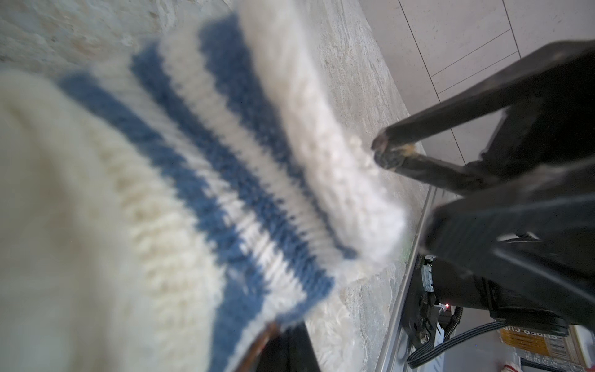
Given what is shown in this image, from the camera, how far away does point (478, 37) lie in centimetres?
38.4

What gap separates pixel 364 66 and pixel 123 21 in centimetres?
34.3

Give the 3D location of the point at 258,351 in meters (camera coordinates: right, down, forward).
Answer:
(-0.009, 0.047, 0.068)

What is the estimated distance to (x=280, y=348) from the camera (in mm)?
67

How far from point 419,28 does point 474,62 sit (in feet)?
0.404

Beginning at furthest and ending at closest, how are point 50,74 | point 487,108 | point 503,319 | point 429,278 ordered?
point 429,278 > point 503,319 > point 50,74 > point 487,108

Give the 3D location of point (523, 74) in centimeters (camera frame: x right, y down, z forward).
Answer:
(8.6, -4.2, 7.5)

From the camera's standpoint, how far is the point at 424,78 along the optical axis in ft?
1.499

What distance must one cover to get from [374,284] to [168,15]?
0.315 metres

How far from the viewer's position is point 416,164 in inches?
3.75

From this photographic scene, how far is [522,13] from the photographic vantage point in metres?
0.345

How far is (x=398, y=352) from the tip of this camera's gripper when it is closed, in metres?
0.240

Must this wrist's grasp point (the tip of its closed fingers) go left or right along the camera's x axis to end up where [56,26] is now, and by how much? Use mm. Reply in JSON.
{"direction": "left", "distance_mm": 128}

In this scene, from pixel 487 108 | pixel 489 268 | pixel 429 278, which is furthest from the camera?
pixel 429 278

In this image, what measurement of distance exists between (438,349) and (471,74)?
1.548ft

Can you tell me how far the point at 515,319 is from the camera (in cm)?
23.3

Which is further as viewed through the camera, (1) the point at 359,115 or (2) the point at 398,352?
(1) the point at 359,115

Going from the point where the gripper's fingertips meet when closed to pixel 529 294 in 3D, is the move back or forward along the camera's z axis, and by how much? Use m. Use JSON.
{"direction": "back", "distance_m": 0.032}

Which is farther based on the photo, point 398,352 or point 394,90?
point 394,90

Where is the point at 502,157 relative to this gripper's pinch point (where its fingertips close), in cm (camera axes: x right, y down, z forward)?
(10.1, -6.8, 0.2)

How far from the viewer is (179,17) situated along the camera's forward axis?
0.536 feet

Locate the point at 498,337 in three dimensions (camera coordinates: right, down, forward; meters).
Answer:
(0.505, 0.308, 0.493)

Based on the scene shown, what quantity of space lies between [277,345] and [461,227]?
0.207 ft

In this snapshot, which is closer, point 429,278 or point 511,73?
point 511,73

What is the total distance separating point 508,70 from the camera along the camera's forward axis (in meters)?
0.080

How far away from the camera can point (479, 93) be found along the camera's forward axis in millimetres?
78

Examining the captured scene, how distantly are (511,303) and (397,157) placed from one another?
279 mm
